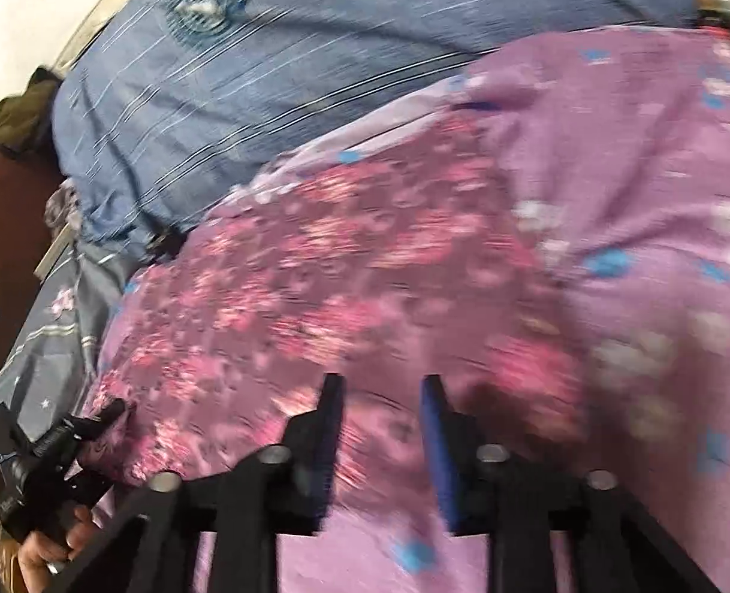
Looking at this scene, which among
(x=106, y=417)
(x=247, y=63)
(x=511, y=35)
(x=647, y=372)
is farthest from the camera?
(x=247, y=63)

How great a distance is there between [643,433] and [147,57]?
689mm

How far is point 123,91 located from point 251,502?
2.154 feet

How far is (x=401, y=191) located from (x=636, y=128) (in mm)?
187

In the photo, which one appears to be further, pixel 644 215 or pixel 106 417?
pixel 106 417

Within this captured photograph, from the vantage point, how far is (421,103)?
14.94 inches

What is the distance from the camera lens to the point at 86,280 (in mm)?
522

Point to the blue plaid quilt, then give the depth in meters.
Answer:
(341, 28), 0.356 meters

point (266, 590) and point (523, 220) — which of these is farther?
point (523, 220)

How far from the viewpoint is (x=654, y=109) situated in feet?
0.621

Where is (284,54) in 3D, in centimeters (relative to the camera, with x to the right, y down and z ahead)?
(-10.5, -30.7, 39.0)

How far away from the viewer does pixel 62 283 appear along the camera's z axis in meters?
0.523

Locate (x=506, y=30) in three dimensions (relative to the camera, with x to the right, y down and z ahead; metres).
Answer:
(0.158, -0.301, 0.316)

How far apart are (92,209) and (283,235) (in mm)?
542

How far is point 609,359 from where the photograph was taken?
0.141 meters

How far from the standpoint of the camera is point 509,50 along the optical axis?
0.290 meters

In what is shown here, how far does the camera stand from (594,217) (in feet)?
0.604

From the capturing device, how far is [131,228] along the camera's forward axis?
1.837ft
